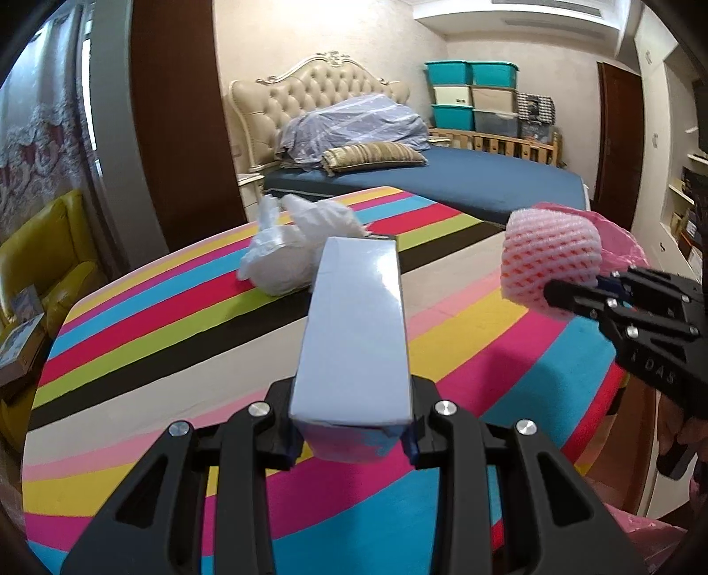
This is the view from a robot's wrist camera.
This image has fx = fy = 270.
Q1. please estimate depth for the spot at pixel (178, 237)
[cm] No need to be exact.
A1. About 66 cm.

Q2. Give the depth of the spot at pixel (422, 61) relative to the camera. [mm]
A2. About 2604 mm.

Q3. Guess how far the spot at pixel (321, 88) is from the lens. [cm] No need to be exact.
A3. About 182 cm.

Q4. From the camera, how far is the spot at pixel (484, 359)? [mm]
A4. About 198 mm.

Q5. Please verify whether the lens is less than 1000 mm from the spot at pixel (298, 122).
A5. No.

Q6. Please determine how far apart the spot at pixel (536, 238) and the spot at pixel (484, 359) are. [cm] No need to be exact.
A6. About 11 cm.

